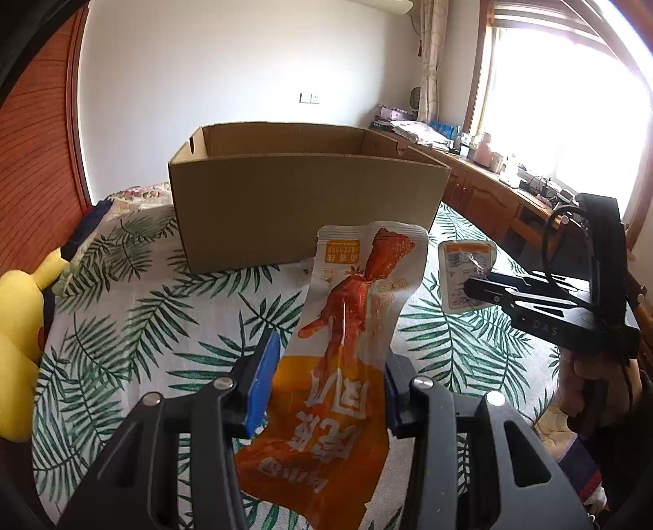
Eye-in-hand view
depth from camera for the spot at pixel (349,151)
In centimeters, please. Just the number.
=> 43.6
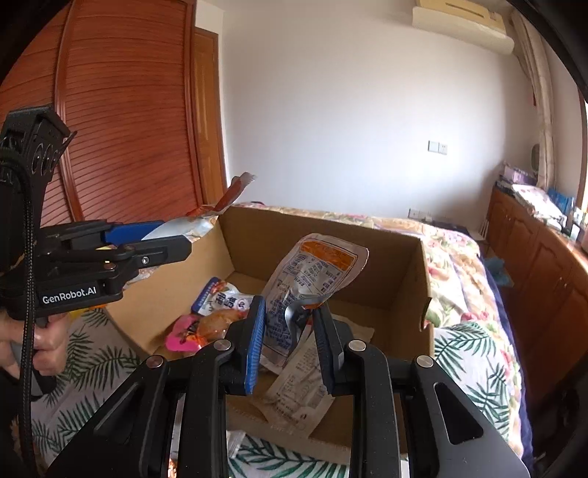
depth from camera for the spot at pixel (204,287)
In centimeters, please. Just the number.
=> 33.0
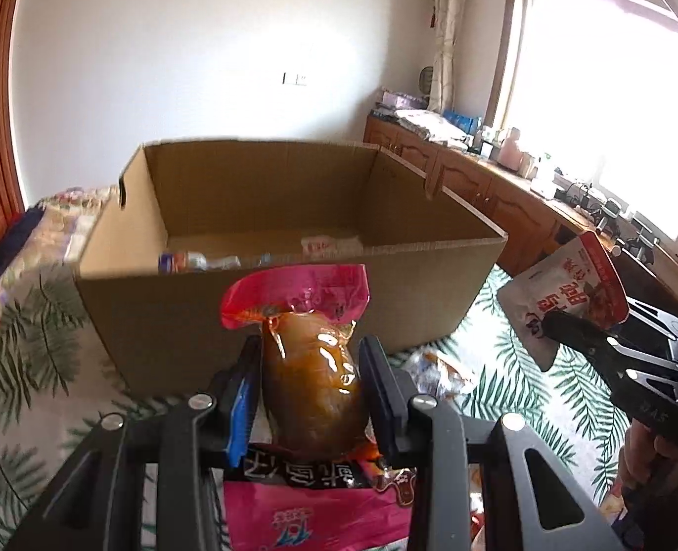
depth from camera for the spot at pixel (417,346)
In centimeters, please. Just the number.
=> 28.5
